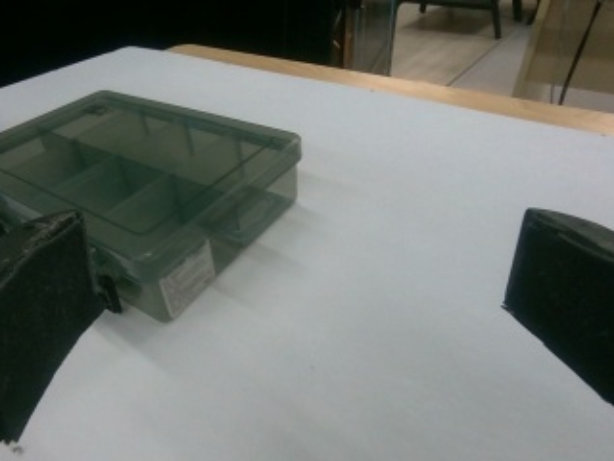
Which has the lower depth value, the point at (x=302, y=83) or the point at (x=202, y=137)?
The point at (x=202, y=137)
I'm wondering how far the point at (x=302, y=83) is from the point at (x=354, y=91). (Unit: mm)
61 mm
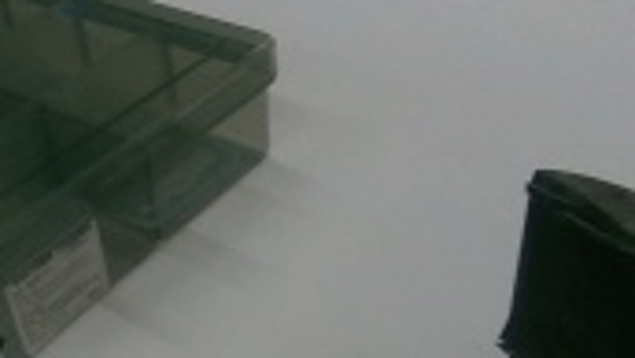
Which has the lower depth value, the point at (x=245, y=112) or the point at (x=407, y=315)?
The point at (x=407, y=315)
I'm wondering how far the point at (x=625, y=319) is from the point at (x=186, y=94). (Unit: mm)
183 mm
